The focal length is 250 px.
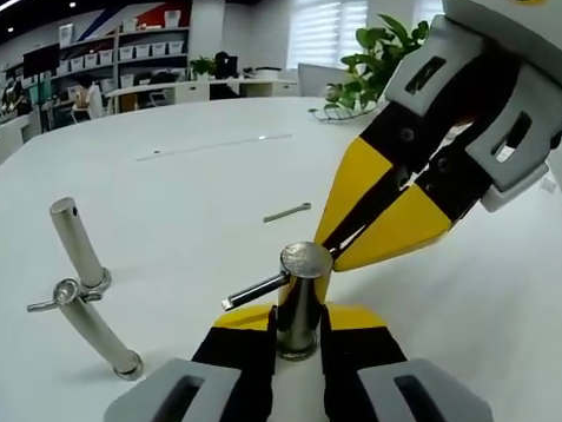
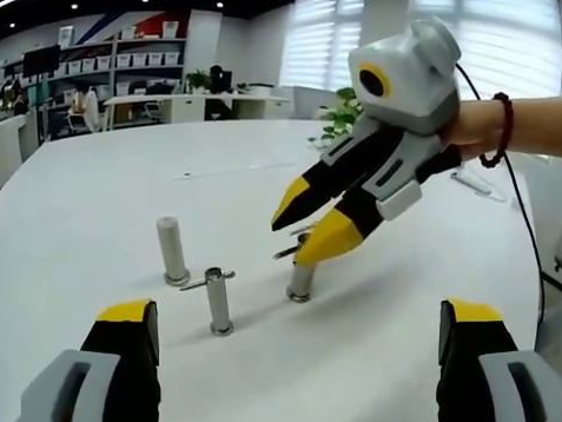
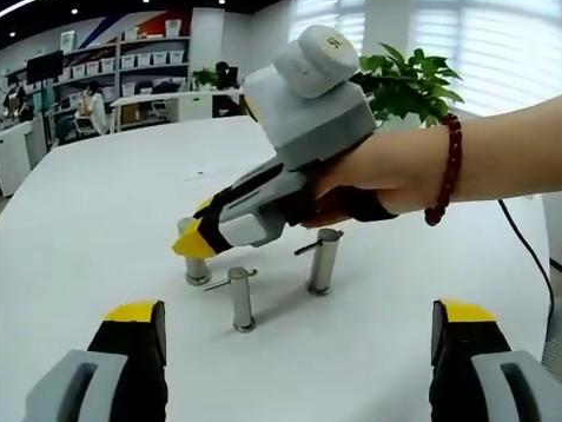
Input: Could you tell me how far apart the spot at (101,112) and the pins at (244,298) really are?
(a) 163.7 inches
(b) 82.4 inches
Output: a
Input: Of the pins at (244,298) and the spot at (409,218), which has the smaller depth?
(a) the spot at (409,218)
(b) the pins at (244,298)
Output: b
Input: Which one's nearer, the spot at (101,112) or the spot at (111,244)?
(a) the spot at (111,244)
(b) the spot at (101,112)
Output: a
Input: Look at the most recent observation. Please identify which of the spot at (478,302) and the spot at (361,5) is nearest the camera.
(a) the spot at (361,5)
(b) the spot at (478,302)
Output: b
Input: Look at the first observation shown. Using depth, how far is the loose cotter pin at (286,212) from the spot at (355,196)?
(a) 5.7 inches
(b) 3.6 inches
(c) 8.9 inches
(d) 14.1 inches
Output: a
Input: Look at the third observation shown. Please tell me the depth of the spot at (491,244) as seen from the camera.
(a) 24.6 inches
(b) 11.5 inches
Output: b
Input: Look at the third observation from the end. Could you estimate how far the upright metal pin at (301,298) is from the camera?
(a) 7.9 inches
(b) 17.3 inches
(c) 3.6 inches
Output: c
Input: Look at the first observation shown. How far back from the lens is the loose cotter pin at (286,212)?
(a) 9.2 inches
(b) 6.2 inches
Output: a
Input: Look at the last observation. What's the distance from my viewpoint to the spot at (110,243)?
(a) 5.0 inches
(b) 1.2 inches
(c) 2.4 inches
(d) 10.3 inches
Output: d
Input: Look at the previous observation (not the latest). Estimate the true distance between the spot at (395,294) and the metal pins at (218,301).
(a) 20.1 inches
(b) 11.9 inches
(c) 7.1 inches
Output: c
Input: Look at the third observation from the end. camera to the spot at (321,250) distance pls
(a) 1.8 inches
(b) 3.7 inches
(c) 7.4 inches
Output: b
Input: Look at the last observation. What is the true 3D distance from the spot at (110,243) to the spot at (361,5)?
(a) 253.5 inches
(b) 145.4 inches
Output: b
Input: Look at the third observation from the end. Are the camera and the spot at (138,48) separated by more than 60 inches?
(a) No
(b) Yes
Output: b
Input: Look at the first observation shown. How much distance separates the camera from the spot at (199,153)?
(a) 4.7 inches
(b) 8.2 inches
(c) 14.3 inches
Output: c
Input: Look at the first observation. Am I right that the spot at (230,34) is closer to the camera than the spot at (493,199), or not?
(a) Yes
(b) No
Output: b
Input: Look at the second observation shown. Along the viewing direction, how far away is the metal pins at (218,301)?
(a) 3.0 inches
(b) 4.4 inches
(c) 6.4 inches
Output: c
